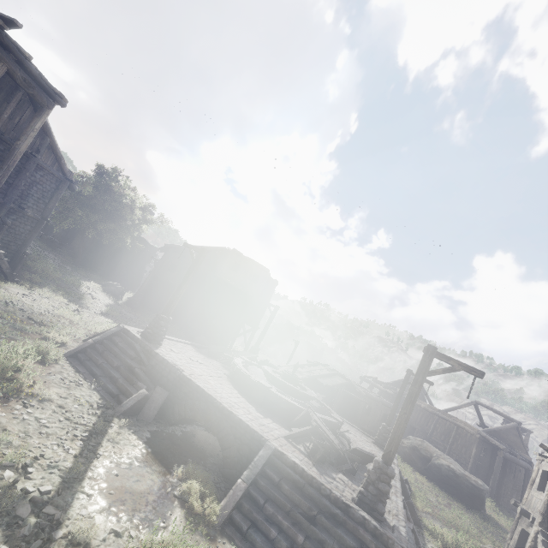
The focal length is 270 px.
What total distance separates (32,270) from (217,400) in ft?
55.9

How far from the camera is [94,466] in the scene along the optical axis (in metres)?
6.13

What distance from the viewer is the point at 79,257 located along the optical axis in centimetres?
2938

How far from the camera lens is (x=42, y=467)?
17.8 ft

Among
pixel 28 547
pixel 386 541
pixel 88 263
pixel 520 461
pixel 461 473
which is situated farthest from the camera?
pixel 88 263

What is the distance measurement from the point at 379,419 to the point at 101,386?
2727 cm

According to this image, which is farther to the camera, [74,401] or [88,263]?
[88,263]

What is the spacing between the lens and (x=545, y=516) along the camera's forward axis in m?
11.8

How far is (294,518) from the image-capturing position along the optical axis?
664cm

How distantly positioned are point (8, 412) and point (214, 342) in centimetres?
2222

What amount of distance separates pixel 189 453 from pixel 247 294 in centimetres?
2028

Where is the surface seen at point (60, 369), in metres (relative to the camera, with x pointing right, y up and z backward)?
(-7.19, -3.21, -9.23)

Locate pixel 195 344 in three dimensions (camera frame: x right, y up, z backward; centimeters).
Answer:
(-461, -415, -1611)

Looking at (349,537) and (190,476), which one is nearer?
(349,537)

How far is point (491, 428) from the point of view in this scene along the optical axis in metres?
28.4

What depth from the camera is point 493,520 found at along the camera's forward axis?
64.3ft

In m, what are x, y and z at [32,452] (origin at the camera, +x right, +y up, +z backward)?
(-4.98, -3.69, -5.66)

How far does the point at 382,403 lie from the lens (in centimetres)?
2812

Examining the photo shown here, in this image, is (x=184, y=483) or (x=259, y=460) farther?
(x=259, y=460)

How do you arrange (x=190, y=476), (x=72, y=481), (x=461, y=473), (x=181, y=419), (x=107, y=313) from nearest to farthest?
1. (x=72, y=481)
2. (x=190, y=476)
3. (x=181, y=419)
4. (x=107, y=313)
5. (x=461, y=473)

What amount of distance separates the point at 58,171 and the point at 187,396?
655 inches

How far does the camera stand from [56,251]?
1241 inches

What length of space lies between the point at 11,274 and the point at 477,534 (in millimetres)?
28681
